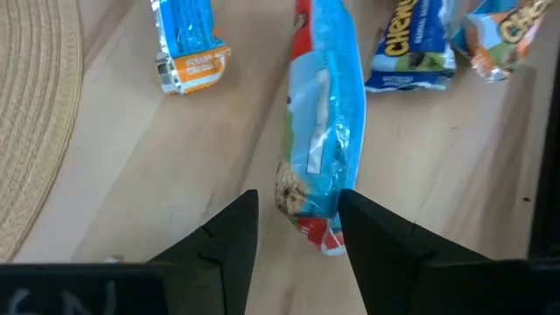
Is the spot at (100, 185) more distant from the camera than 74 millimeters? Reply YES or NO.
YES
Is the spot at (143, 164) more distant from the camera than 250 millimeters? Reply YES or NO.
NO
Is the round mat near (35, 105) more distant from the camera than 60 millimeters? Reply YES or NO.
YES
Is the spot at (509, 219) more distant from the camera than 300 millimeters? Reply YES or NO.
NO
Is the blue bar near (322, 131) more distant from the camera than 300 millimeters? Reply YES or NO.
NO
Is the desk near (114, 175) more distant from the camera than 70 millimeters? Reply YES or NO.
YES
